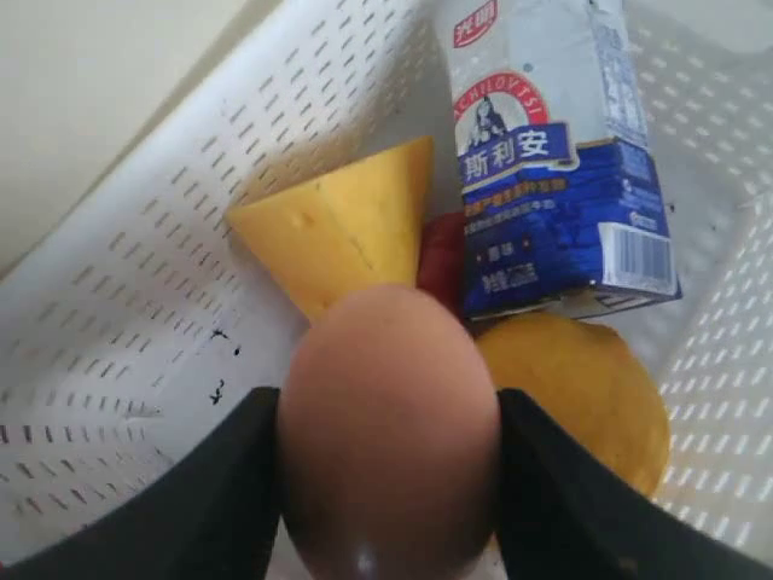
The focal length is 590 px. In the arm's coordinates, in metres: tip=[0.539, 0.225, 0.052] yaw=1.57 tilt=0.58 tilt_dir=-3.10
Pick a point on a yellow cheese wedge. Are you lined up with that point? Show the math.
Yellow cheese wedge: pixel (339, 235)
Where the gripper would land: (391, 433)
Gap right in the image ≈ -0.014 m
Gap up in the image ≈ 0.049 m
Image right, in the arm's axes = (cos(yaw), sin(yaw)) = (cos(1.57), sin(1.57)) = (0.001, 1.000)
Image up, in the arm's axes = (-sin(yaw), cos(yaw)) = (-1.000, 0.001)
Move = gap right · image right + gap up · image up = -0.014 · (0.001, 1.000) + 0.049 · (-1.000, 0.001) = (-0.049, -0.014) m
New position = tip + move = (0.539, 0.225) + (-0.049, -0.014) = (0.490, 0.211) m
Distance to move = √((-0.049)² + (-0.014)²) = 0.051 m
Lined up (within 0.02 m)? 0.051 ≥ 0.02, so no
